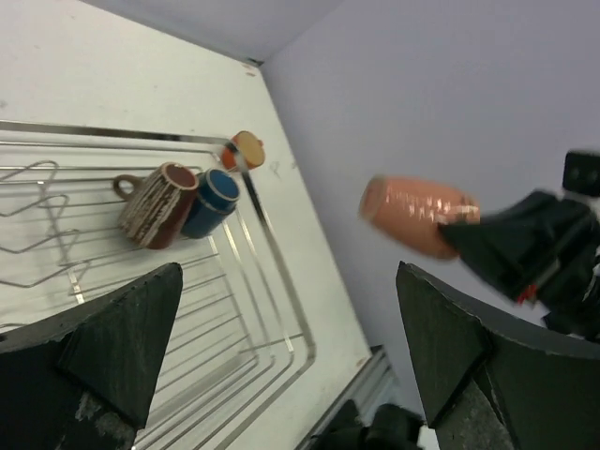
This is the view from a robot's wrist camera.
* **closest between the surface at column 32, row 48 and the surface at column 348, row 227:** the surface at column 32, row 48
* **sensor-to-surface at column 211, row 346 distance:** 0.476 metres
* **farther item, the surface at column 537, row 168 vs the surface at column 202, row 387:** the surface at column 537, row 168
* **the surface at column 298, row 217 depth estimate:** 0.756 metres
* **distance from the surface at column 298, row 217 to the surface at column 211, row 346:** 0.348 metres
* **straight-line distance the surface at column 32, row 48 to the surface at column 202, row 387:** 0.448 metres
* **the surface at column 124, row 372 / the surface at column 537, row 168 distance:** 0.740 metres
